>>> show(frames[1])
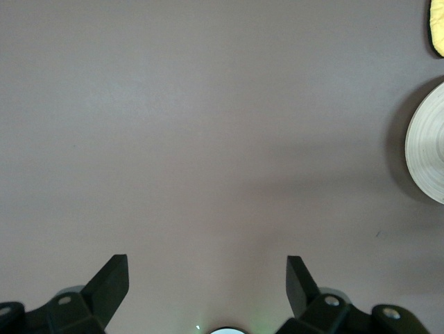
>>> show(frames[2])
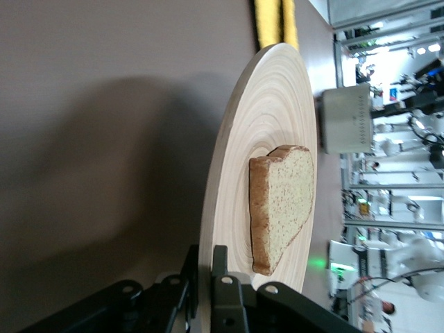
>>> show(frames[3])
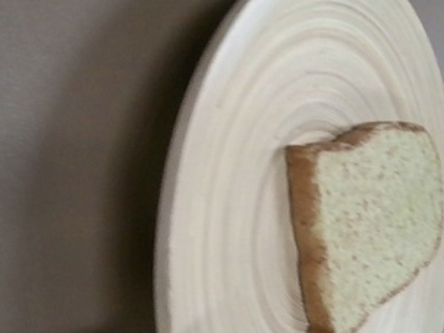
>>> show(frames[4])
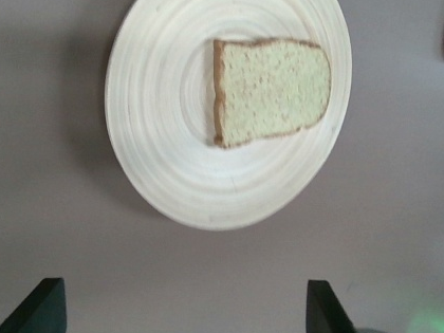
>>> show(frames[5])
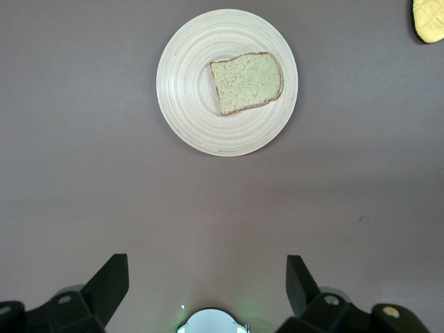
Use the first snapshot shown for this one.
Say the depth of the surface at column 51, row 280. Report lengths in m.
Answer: 0.69 m.
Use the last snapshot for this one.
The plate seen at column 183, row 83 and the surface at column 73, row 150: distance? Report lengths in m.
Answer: 0.32 m.
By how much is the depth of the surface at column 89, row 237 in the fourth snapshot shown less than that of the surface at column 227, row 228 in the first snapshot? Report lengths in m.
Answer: 0.22 m.
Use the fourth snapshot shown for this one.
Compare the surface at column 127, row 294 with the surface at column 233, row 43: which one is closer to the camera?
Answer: The surface at column 233, row 43.
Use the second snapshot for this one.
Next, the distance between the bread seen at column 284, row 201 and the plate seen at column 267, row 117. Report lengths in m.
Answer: 0.08 m.
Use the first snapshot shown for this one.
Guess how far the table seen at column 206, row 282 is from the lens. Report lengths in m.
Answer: 0.68 m.
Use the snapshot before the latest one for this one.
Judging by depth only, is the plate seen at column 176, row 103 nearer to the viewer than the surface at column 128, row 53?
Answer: No.
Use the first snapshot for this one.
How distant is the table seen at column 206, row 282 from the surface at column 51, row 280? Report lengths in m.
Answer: 0.40 m.
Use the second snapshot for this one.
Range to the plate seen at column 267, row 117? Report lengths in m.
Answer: 0.24 m.
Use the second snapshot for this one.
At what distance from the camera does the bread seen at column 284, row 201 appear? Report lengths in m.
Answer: 0.26 m.
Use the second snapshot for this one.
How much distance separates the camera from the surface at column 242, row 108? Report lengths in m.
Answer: 0.20 m.
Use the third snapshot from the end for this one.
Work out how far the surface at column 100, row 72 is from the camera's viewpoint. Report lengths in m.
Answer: 0.23 m.
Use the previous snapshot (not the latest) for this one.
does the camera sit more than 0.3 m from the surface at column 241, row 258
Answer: Yes.
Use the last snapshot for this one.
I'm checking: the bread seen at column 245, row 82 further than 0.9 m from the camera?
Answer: No.
